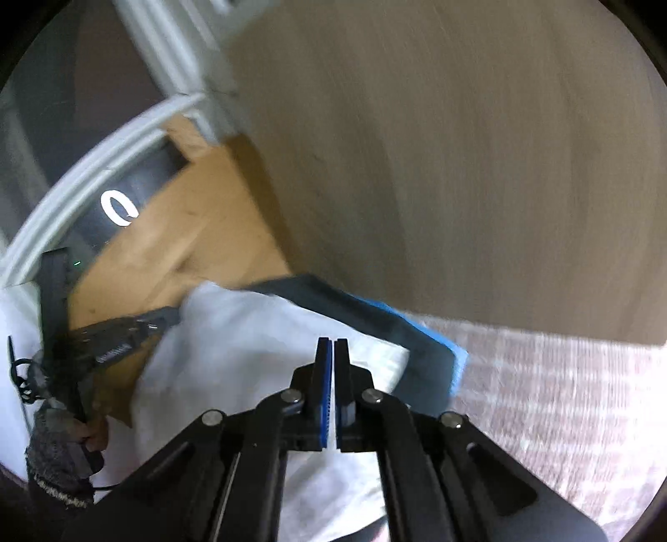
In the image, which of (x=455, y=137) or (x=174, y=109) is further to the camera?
(x=174, y=109)

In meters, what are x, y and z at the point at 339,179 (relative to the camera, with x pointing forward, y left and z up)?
(0.262, -0.005, 0.107)

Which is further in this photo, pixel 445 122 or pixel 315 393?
pixel 445 122

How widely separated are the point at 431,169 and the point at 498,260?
109 millimetres

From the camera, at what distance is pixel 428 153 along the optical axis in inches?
7.52

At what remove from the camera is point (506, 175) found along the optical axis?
162mm

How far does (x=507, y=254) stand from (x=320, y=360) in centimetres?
20.8

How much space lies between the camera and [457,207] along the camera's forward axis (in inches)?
8.18

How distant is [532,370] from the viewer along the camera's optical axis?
199mm

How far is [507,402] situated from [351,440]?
0.750ft

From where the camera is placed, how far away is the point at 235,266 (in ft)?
1.191

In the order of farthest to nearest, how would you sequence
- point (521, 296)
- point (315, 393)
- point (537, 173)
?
point (521, 296), point (537, 173), point (315, 393)

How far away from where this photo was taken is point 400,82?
6.30 inches

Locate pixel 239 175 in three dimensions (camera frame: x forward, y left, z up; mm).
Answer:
(355, 147, 159)

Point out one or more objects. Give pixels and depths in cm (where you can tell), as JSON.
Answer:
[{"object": "pale wooden panel", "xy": [459, 166], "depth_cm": 18.3}, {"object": "dark folded cloth", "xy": [367, 309]}]

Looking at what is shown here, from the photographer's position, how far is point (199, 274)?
0.325m

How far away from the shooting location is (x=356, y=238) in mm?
304

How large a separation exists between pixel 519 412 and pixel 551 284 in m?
0.132
